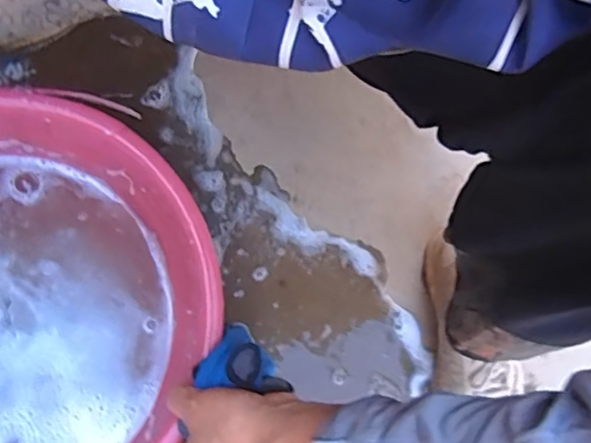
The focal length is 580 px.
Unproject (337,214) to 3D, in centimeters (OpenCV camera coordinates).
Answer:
(4.0, -0.6, 65.6)

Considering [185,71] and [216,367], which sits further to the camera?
[185,71]

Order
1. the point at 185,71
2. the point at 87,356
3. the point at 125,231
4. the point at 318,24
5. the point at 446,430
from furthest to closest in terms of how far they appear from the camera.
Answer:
the point at 185,71
the point at 125,231
the point at 87,356
the point at 446,430
the point at 318,24

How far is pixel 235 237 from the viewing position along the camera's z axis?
612 mm

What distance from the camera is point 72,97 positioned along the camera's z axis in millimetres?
454

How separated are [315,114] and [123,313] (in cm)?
32.3

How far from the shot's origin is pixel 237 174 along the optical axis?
2.051 feet

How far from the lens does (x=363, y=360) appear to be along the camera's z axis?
63.1 cm

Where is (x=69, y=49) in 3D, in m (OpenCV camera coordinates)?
(-0.239, -0.181, 0.588)

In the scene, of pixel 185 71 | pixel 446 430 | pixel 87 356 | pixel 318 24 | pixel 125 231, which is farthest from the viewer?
pixel 185 71

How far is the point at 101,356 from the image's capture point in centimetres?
47.6

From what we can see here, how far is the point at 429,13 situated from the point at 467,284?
0.318 metres

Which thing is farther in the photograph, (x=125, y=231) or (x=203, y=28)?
(x=125, y=231)

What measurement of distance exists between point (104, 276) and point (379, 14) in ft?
1.196

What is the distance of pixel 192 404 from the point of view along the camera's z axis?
0.394 m

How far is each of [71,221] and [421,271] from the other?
1.267 ft

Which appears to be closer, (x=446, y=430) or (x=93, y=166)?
(x=446, y=430)

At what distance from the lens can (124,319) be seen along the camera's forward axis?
1.629 feet

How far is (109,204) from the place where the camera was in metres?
0.522

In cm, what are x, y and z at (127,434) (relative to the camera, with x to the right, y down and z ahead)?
(-14.3, 18.1, 45.7)

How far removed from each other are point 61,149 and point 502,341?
1.233ft

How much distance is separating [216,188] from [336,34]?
0.369 meters

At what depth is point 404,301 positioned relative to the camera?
2.171ft
